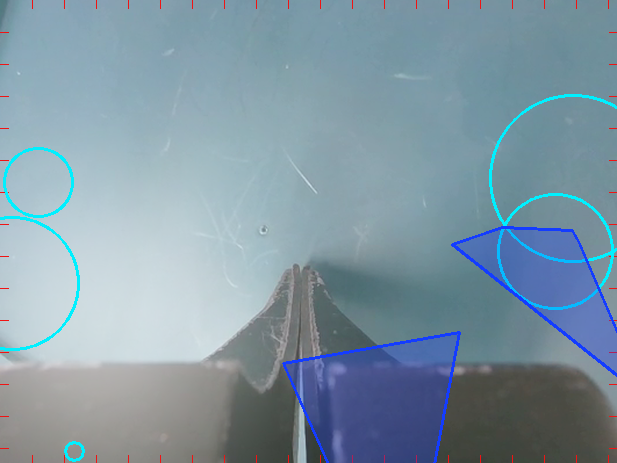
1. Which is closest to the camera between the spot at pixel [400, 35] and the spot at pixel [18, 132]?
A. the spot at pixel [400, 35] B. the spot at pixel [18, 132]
A
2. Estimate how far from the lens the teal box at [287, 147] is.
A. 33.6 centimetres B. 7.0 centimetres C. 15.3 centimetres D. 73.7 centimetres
C
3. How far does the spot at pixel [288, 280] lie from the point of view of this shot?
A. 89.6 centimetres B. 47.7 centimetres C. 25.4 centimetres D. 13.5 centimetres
D
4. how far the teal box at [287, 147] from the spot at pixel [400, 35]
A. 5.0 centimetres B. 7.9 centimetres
A
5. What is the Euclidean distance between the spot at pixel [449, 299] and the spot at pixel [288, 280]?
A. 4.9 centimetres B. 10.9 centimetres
A
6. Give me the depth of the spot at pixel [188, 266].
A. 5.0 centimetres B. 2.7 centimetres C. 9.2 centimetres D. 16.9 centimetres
D
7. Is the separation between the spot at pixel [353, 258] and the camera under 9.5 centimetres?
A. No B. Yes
A
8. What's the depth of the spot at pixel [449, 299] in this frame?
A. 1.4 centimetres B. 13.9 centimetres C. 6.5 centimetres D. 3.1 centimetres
B
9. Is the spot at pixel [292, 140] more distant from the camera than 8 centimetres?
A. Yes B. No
A
